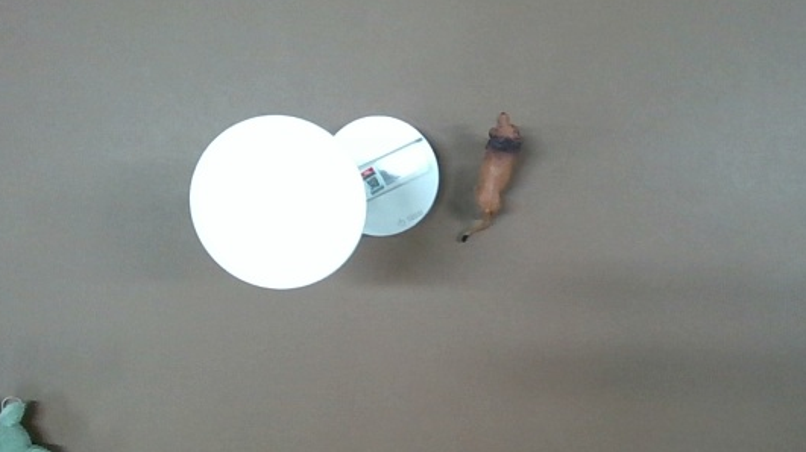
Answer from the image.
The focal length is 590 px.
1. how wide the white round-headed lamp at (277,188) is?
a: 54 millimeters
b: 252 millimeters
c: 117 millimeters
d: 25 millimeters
c
